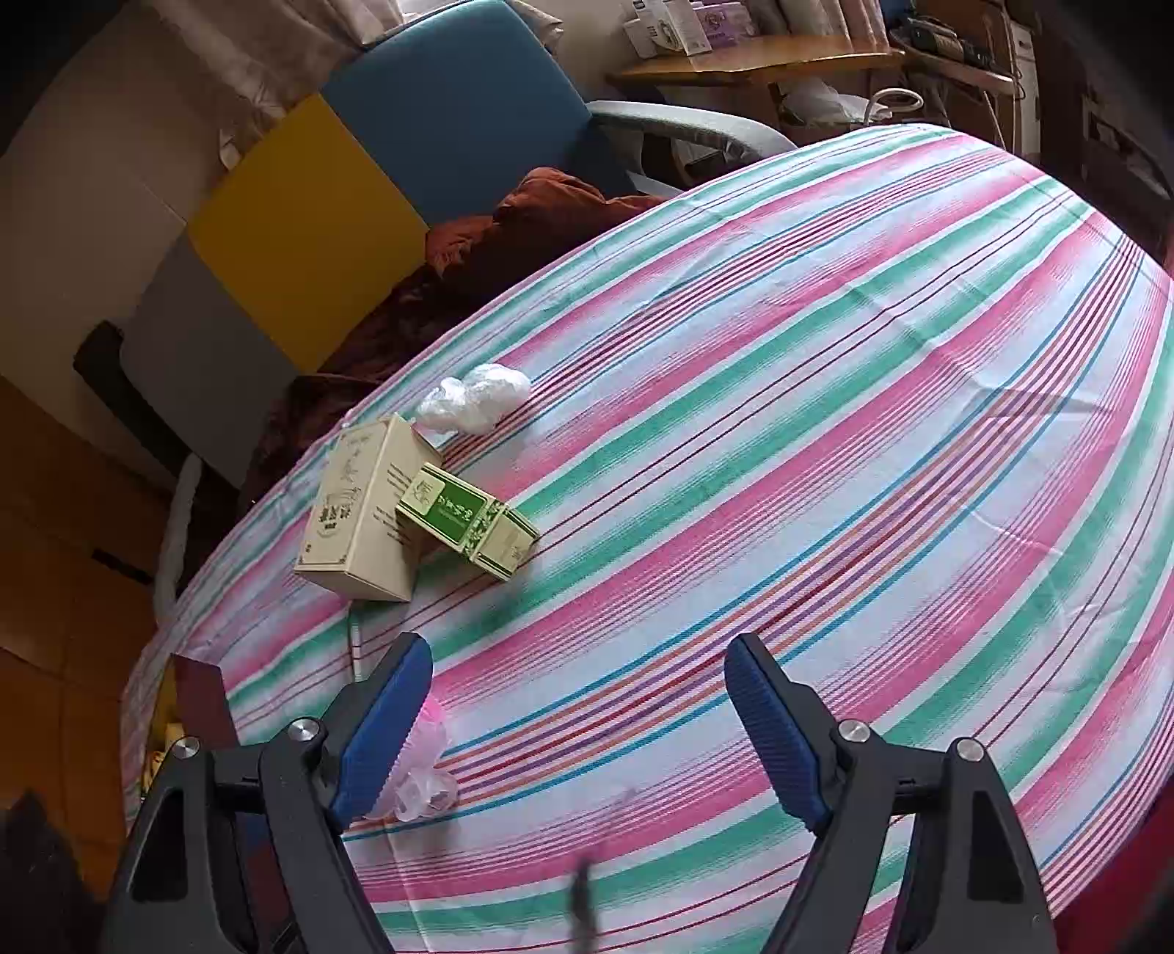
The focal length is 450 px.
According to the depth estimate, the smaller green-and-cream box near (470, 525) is 0.203 meters from the camera.
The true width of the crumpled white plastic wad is 0.057 meters.
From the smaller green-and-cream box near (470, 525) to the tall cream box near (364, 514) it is 0.060 meters.
